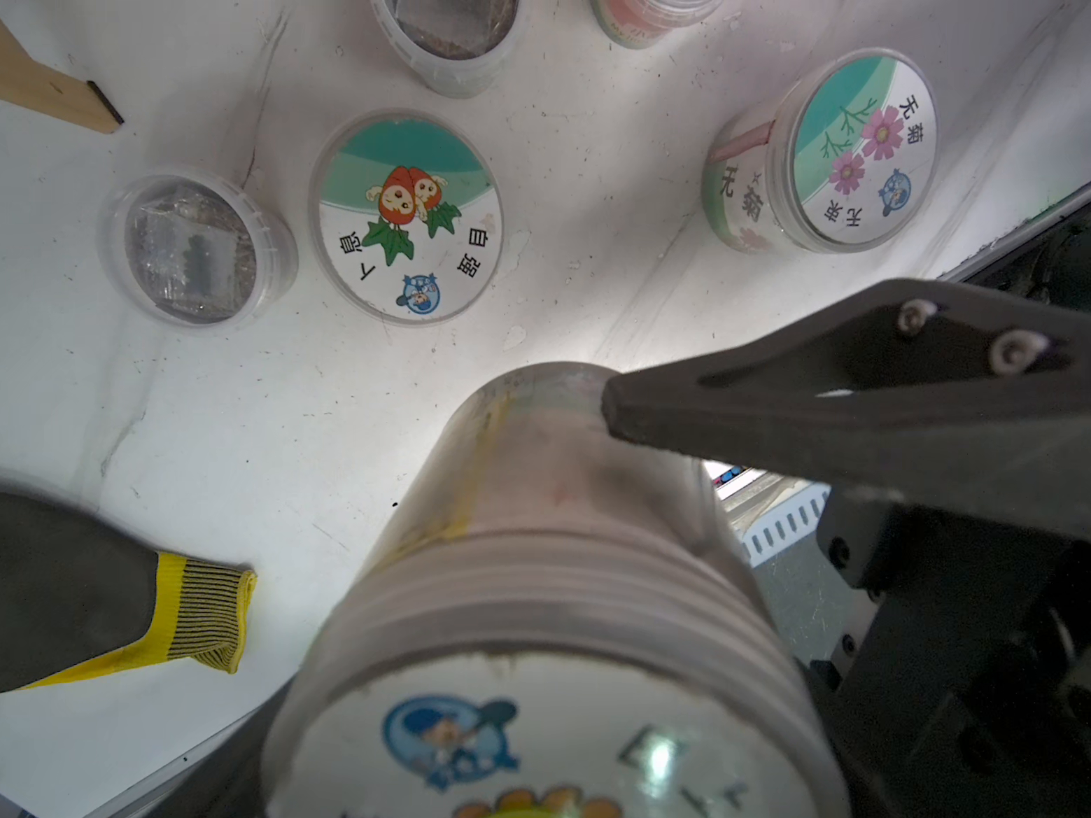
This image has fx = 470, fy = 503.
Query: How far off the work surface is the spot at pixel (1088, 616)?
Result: It's 0.255 meters up.
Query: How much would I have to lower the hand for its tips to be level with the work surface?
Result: I'd estimate 0.234 meters.
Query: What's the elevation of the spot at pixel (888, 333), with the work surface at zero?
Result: It's 0.222 meters up.
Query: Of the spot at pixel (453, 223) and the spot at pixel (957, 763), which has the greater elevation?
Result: It's the spot at pixel (957, 763).
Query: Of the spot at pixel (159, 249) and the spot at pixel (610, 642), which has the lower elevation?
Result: The spot at pixel (159, 249) is lower.
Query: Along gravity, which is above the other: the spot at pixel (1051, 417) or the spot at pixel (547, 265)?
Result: It's the spot at pixel (1051, 417).
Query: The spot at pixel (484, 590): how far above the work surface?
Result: It's 0.261 meters up.
